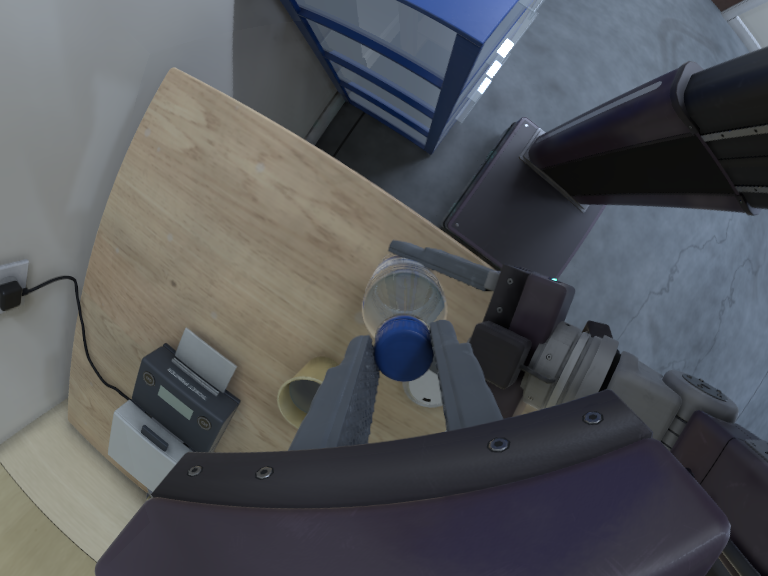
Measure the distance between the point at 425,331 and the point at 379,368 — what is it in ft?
0.10

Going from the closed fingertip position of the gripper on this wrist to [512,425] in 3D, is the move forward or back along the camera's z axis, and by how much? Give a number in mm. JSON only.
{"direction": "back", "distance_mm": 117}

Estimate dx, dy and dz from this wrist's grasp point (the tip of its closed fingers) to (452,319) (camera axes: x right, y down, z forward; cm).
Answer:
(6.8, 0.4, 21.0)

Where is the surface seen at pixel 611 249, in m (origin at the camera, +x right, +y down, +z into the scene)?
(0.927, -0.157, 1.197)

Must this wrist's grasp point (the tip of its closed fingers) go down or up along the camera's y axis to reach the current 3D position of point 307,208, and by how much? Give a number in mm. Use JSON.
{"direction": "up", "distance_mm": 121}

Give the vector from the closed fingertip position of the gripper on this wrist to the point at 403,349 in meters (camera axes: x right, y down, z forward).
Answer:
(-0.001, -0.002, -0.012)

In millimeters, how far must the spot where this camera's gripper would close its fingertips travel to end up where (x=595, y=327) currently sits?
187

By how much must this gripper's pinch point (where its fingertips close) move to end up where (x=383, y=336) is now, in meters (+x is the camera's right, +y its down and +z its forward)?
(-0.011, -0.008, -0.012)

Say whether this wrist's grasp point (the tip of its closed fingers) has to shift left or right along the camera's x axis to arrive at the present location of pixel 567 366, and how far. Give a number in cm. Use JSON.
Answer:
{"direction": "right", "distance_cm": 10.2}

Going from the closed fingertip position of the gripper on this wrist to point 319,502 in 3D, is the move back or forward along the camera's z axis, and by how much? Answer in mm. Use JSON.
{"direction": "back", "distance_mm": 127}

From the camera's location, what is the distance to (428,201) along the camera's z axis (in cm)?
121.2

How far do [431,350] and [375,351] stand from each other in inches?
1.11

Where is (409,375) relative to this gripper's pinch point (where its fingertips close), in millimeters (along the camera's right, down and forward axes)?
(2, 12, -9)

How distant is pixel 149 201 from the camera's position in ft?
1.26

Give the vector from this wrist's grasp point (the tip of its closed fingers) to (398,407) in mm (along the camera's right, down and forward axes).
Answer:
(8, 120, 240)

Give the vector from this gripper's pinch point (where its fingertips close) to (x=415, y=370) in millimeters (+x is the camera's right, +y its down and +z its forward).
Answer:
(5, 10, -9)

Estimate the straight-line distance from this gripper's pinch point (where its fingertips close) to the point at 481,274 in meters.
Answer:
0.10

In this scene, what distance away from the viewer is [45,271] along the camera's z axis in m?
0.36

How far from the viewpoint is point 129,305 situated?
16.56 inches

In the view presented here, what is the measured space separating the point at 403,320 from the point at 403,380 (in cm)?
3.1
